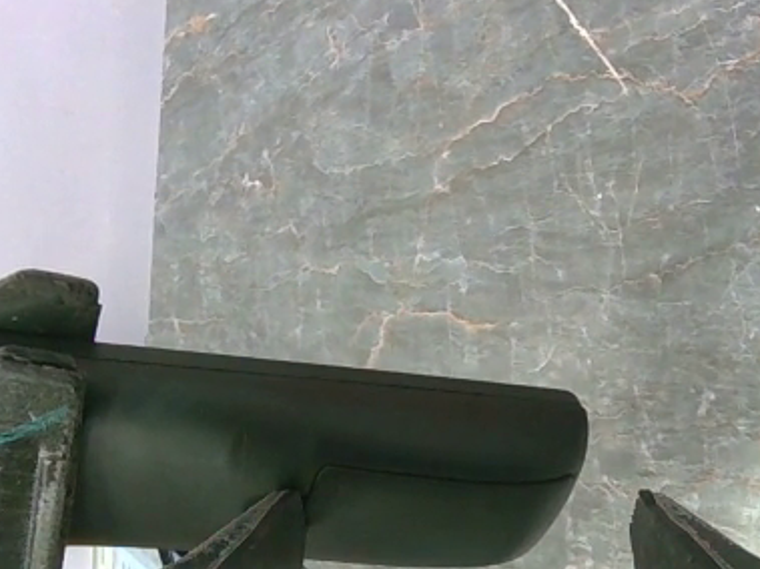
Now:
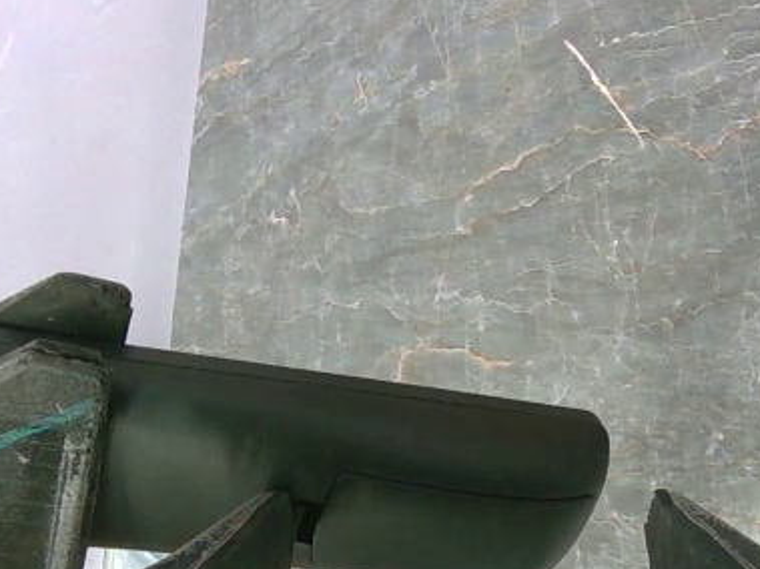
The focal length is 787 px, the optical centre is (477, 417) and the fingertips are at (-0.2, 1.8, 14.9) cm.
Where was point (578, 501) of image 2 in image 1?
[561, 482]
